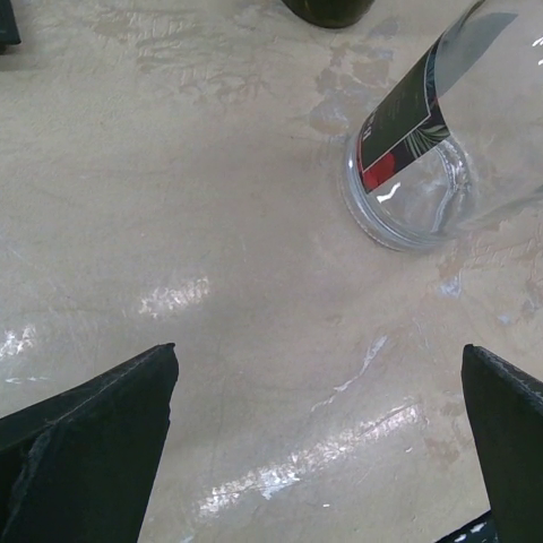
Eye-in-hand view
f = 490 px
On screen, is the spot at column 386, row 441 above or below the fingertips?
In the 2D image, the spot at column 386, row 441 is below the fingertips.
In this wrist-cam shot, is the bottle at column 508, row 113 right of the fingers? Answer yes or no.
Yes.
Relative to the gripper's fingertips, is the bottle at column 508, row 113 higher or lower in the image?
The bottle at column 508, row 113 is higher in the image.
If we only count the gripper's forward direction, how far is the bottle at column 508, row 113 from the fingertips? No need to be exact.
Roughly 0.09 m ahead of the tips.
